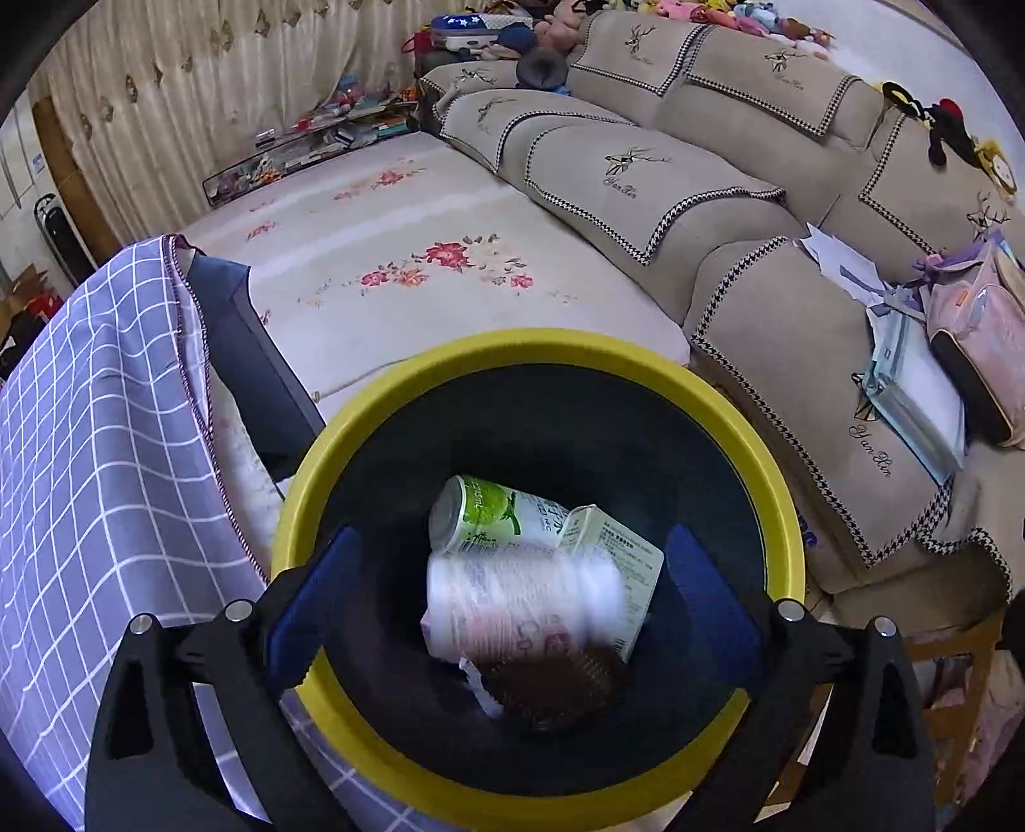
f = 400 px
1. Looking at the green-and-white can at (475,515), how wide is it?
[A] 0.022 m
[B] 0.040 m
[B] 0.040 m
2. length the green-and-white can at (475,515) please
[A] 0.090 m
[B] 0.153 m
[A] 0.090 m
3. Please estimate how far the green-and-white can at (475,515) lies from the yellow-rimmed trash bin at (571,417).
[A] 0.163 m
[B] 0.081 m
[C] 0.330 m
[D] 0.668 m
[B] 0.081 m
4. Estimate depth: the green-and-white can at (475,515).
[A] 0.162 m
[B] 0.324 m
[C] 0.458 m
[D] 0.229 m
[D] 0.229 m
